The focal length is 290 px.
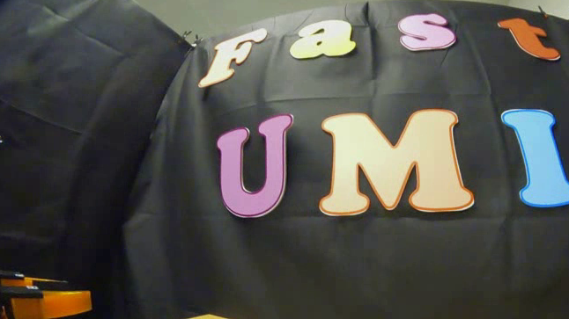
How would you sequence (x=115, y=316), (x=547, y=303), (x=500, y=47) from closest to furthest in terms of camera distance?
(x=547, y=303) → (x=500, y=47) → (x=115, y=316)

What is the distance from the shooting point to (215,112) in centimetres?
100.0

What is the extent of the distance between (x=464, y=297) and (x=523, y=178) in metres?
0.354

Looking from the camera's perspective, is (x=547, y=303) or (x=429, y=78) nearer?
(x=547, y=303)

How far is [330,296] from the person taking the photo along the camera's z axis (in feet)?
1.951

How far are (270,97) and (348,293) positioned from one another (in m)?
0.695

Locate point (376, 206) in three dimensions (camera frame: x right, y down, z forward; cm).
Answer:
(21.4, 12.0, 62.4)

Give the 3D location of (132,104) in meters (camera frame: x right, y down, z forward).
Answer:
(-0.623, -0.290, 1.017)

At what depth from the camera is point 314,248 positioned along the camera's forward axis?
2.136 feet

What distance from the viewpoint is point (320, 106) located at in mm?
808

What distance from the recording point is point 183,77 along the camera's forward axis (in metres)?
1.122

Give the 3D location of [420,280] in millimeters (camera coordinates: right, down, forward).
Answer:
(296, 295, 511)

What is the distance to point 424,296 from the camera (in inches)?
19.38

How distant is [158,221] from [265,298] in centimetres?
49.8

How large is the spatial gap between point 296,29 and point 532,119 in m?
0.912

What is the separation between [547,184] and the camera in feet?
1.486

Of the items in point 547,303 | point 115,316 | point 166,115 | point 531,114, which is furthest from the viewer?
point 166,115

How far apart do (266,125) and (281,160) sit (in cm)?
14.9

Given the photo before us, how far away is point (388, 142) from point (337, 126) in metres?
0.150

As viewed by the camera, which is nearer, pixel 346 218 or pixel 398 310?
pixel 398 310

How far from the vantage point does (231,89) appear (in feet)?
3.313

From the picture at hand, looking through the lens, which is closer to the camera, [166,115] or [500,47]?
[500,47]

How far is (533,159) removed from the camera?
1.616ft
